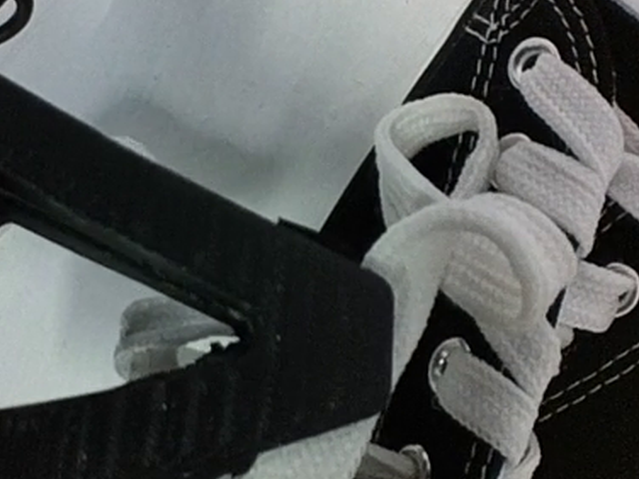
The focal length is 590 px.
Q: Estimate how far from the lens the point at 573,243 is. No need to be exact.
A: ~77mm
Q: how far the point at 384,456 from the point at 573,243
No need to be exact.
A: ~40mm
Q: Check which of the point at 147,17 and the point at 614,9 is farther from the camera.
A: The point at 147,17
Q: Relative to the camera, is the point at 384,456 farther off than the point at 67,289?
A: No
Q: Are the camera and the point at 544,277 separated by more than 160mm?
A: No
